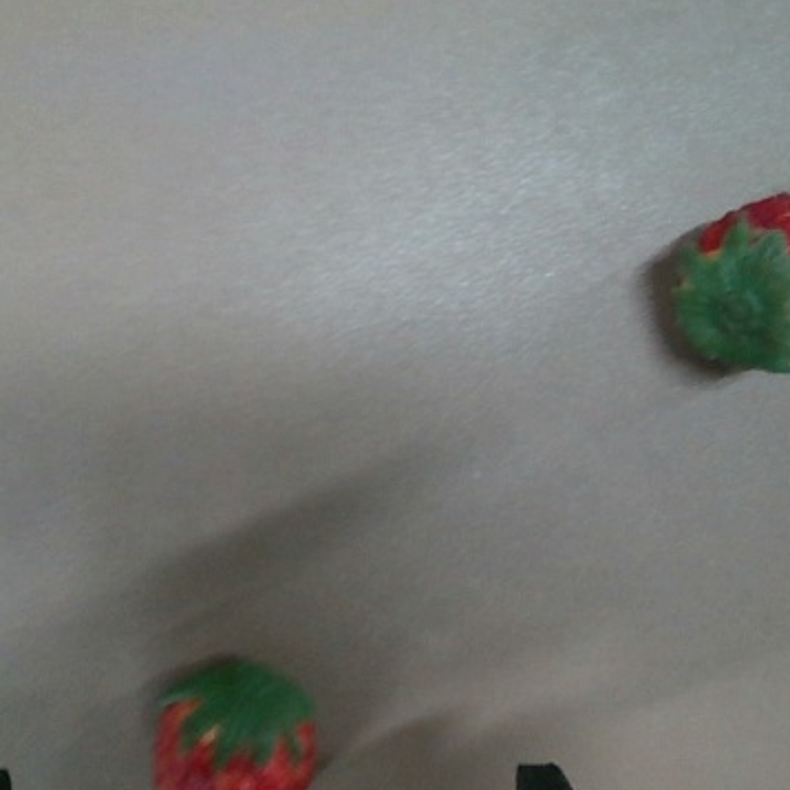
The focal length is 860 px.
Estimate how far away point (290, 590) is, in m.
0.176
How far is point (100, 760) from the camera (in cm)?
17.9
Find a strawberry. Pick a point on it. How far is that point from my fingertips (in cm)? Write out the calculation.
Where the fingertips would meet: pixel (266, 782), depth ≈ 16.4 cm
Strawberry: pixel (775, 279), depth ≈ 14.4 cm
Forward = object depth - fingertip depth = 14.4 - 16.4 = -2.0 cm
Right of the fingertips ≈ 8.8 cm
Down from the fingertips ≈ -9.2 cm
Distance = √(forward² + right² + down²) = √((-2.0)² + 8.8² + (-9.2)²) = 12.9 cm
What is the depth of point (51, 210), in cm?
16.4
